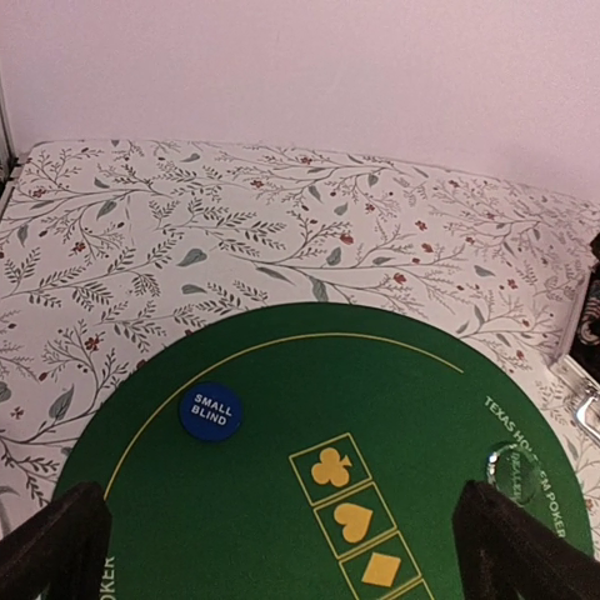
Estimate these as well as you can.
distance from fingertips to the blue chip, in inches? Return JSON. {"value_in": 9.2}
